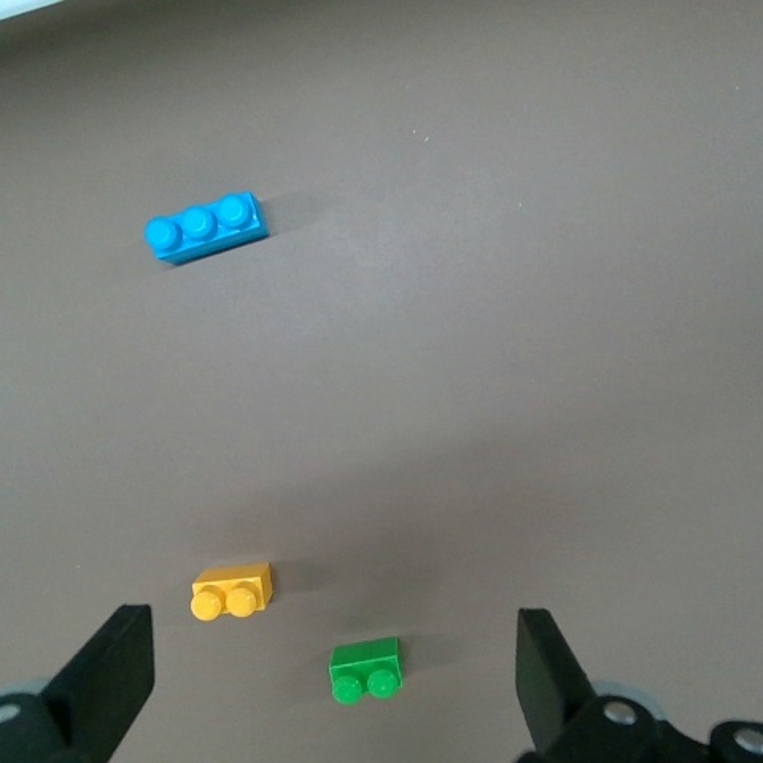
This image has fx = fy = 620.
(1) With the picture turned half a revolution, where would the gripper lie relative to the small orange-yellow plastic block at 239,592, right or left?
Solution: left
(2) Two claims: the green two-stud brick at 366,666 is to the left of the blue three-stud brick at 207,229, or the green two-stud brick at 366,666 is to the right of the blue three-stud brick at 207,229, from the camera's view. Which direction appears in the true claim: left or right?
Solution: right
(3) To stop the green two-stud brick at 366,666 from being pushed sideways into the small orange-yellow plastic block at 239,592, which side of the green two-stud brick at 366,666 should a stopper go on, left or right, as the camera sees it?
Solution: left
